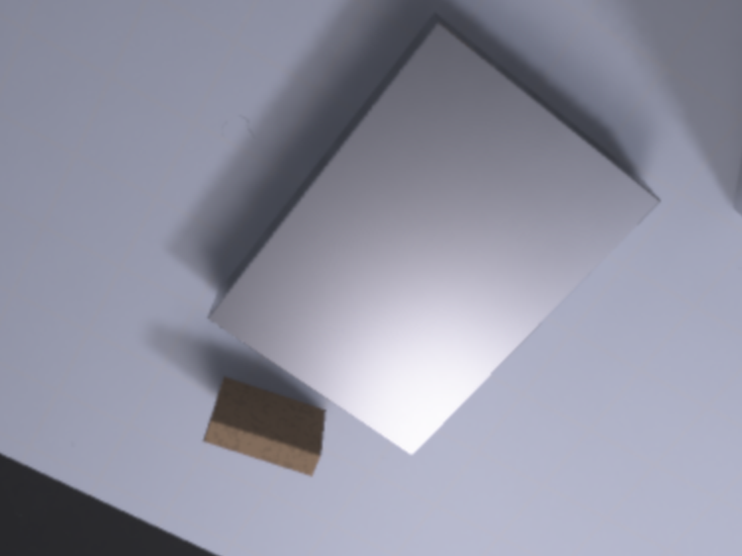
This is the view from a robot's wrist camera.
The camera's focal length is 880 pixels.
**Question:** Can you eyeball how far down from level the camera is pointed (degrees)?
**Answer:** 66

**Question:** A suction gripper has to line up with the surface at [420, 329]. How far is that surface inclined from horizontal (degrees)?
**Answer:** 0

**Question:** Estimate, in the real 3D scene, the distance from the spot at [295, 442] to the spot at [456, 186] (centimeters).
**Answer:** 17.2

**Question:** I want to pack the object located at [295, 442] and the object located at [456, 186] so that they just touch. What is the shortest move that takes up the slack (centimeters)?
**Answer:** 2.4

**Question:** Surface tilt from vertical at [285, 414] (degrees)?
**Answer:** 0

